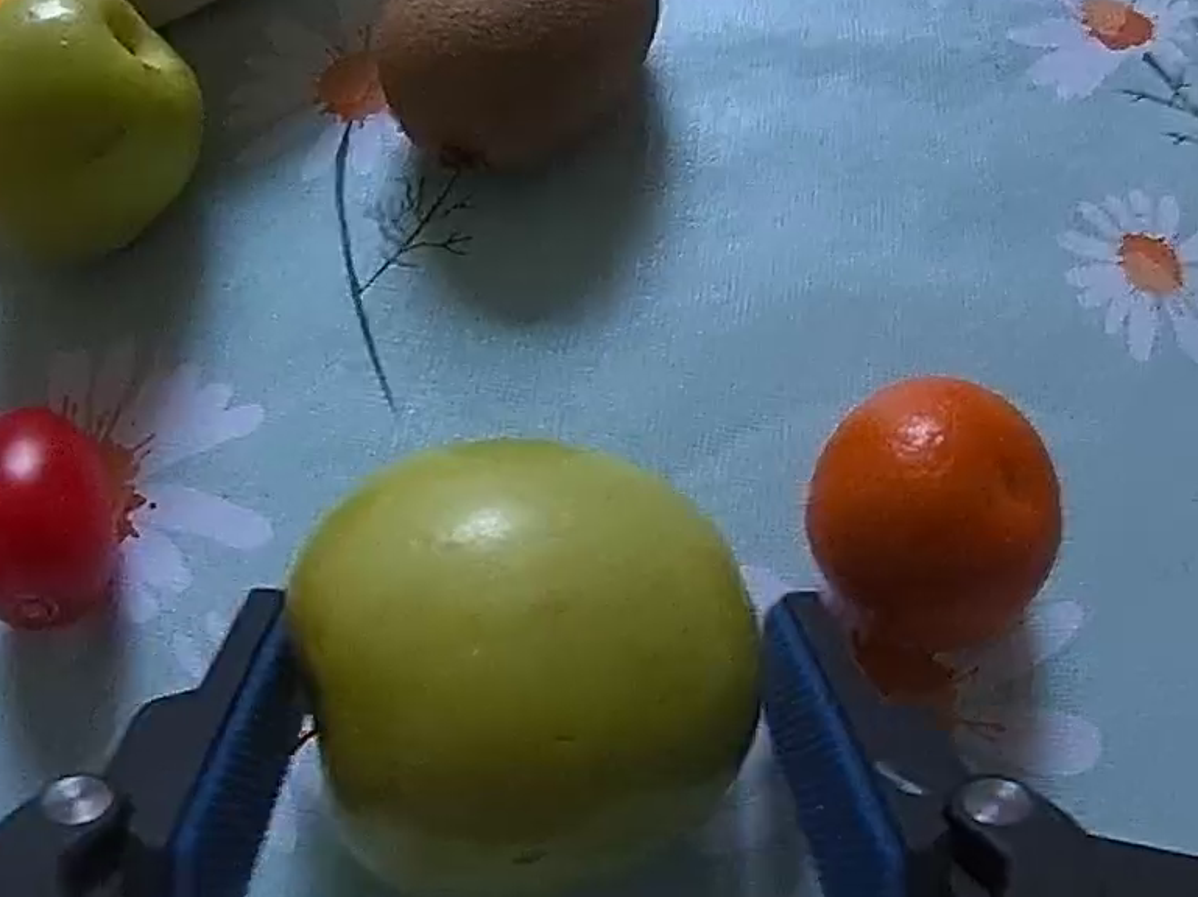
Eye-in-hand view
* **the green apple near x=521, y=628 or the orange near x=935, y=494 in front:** The green apple
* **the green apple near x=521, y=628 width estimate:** 4.8 cm
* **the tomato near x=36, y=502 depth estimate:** 12.6 cm
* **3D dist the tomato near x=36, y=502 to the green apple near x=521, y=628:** 8.0 cm
